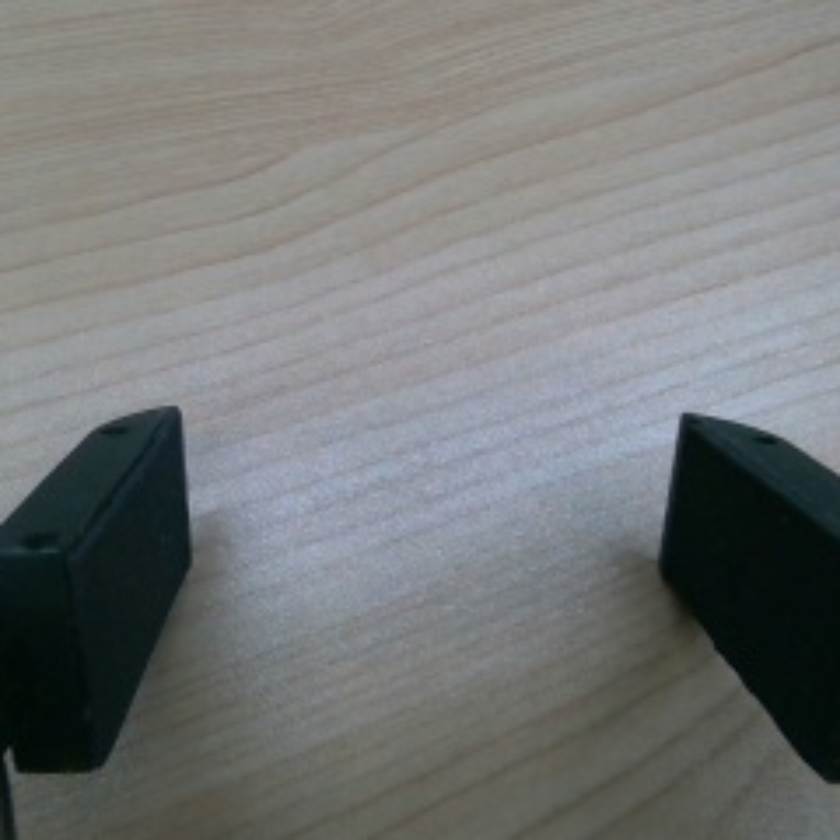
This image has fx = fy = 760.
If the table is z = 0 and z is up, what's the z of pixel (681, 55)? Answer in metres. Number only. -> 0.000
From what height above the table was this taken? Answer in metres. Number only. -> 0.106
